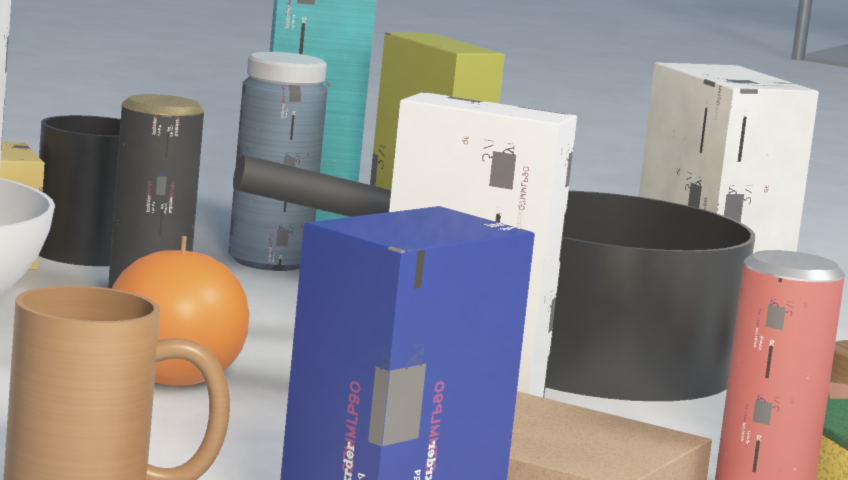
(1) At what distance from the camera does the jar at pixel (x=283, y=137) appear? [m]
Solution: It's 1.67 meters away.
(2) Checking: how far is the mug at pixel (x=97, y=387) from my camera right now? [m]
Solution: Estimated at 1.10 meters.
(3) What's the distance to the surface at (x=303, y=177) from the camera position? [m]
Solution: Roughly 1.44 meters.
